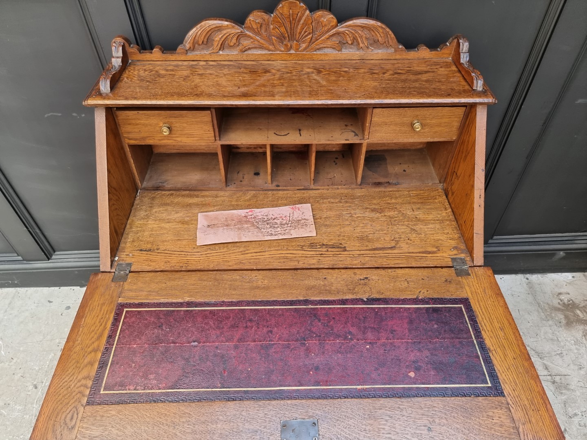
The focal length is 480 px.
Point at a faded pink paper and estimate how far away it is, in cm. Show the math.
Position in the image: (255, 225)
Edge pixels: (198, 228), (313, 220)
Size in pixels = √((313 − 198)² + (228 − 220)²) = 115 px
Real size ≈ 23.4 cm
Distance = focal length × real size ÷ size in pixels = 480 × 23.4 ÷ 115 = 97.7 cm
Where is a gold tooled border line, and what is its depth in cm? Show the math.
Position in the image: (276, 389)
Edge pixels: (111, 354), (478, 350)
Size in pixels = √((478 − 111)² + (354 − 350)²) = 367 px
Real size ≈ 61.0 cm
Distance = focal length × real size ÷ size in pixels = 480 × 61.0 ÷ 367 = 79.8 cm
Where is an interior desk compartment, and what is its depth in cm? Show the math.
Position in the image: (165, 126)
Edge pixels: (118, 122), (213, 128)
Size in pixels = √((213 − 118)² + (128 − 122)²) = 95 px
Real size ≈ 18.5 cm
Distance = focal length × real size ÷ size in pixels = 480 × 18.5 ÷ 95 = 93.5 cm
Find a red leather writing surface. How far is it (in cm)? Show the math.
Position in the image: (293, 350)
Edge pixels: (102, 354), (484, 348)
Size in pixels = √((484 − 102)² + (354 − 348)²) = 382 px
Real size ≈ 64.2 cm
Distance = focal length × real size ÷ size in pixels = 480 × 64.2 ÷ 382 = 80.7 cm
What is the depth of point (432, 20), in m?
1.046
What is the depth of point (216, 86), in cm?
89.8
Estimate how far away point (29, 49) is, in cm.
106.7
